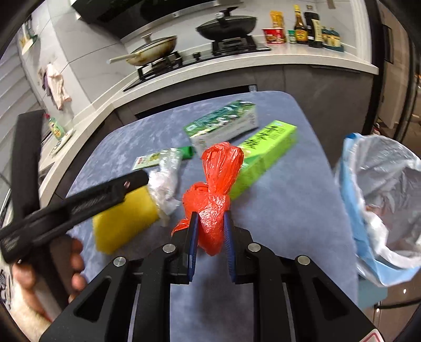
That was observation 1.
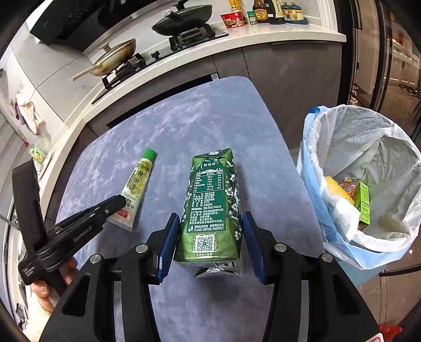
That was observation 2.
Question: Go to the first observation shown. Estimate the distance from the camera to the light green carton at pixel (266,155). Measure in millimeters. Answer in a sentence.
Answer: In camera coordinates, the light green carton at pixel (266,155) has a depth of 202 millimeters.

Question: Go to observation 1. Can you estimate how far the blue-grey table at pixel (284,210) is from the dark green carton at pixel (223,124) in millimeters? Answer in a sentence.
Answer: Measured in 3D, the distance from the dark green carton at pixel (223,124) to the blue-grey table at pixel (284,210) is 152 millimeters.

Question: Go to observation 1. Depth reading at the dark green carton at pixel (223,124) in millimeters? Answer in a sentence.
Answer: From where the picture was taken, the dark green carton at pixel (223,124) is about 240 millimeters away.

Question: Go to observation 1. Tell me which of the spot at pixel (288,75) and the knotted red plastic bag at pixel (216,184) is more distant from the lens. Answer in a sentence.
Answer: Between the spot at pixel (288,75) and the knotted red plastic bag at pixel (216,184), the one lying at greater depth is the spot at pixel (288,75).

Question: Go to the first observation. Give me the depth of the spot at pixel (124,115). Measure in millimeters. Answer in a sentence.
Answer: Along the camera's viewing axis, the spot at pixel (124,115) is 716 millimeters out.

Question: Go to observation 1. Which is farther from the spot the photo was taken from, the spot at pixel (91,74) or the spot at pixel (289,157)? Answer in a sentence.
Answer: Seen from the camera, of the spot at pixel (91,74) and the spot at pixel (289,157) the further one is the spot at pixel (91,74).

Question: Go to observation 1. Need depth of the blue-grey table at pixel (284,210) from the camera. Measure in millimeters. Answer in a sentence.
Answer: The blue-grey table at pixel (284,210) appears at a camera distance of 173 millimeters.

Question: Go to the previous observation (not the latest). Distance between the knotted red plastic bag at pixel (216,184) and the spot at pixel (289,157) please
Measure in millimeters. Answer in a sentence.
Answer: A straight line from the knotted red plastic bag at pixel (216,184) to the spot at pixel (289,157) would be 144 millimeters long.

